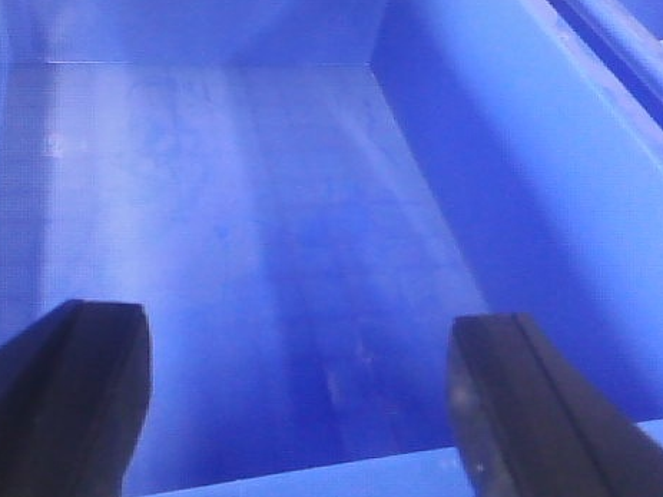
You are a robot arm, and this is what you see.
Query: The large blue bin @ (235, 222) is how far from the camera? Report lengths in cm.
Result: 47 centimetres
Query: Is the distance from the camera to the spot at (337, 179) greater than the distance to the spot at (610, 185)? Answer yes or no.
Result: Yes
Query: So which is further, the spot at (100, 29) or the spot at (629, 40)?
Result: The spot at (100, 29)
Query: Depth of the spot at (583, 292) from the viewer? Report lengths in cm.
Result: 37 centimetres
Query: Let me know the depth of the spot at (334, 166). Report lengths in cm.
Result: 53 centimetres
